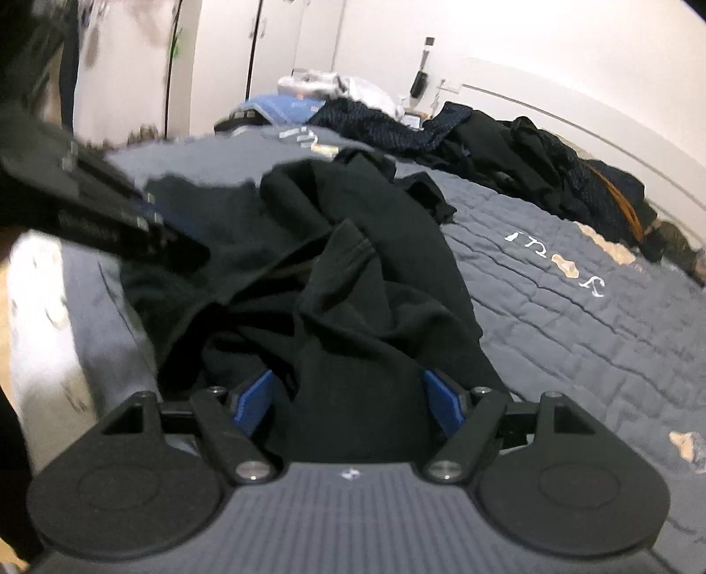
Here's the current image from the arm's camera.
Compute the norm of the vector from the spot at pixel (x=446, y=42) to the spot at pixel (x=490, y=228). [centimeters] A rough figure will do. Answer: ~185 cm
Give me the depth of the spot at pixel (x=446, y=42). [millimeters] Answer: ~1532 mm
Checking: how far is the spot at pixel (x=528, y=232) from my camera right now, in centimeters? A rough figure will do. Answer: ~52 cm
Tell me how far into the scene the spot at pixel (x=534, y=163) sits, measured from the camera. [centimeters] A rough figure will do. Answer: ~70 cm
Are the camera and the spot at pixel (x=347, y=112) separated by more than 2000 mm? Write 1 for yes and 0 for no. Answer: 0
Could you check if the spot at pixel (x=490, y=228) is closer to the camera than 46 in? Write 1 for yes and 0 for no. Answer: 1
